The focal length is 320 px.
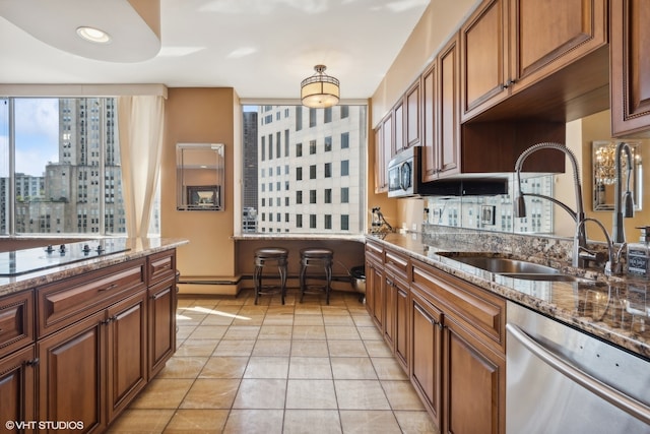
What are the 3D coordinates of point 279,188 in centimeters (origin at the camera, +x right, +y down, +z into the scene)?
(-66, -42, 467)

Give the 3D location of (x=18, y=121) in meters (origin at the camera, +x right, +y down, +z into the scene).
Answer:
(-4.12, -1.29, 4.31)

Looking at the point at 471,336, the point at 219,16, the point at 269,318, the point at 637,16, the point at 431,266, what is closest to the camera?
the point at 637,16

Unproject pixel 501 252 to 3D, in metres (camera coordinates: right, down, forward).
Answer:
(1.08, 0.22, 1.95)

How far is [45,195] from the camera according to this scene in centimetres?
438

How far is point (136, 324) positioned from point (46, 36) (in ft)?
6.57

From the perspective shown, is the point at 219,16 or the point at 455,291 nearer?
the point at 455,291

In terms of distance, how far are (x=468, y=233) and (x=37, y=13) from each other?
3.25m

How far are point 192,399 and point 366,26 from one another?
3128 mm

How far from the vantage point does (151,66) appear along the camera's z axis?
11.7ft

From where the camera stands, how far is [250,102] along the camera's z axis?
14.6 feet

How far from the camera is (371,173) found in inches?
174

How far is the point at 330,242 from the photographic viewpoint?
453cm

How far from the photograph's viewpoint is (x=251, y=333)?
2.97 metres

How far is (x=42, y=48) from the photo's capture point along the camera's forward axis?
10.5 feet

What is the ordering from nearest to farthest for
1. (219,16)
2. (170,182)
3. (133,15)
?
(133,15)
(219,16)
(170,182)

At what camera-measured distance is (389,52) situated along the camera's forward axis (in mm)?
3230

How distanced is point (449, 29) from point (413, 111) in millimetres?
729

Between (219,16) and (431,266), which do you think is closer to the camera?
(431,266)

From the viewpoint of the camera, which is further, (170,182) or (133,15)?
(170,182)

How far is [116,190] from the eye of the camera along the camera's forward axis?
4.38 meters

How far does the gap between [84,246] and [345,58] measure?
2852 millimetres

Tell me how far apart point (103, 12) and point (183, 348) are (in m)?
2.43
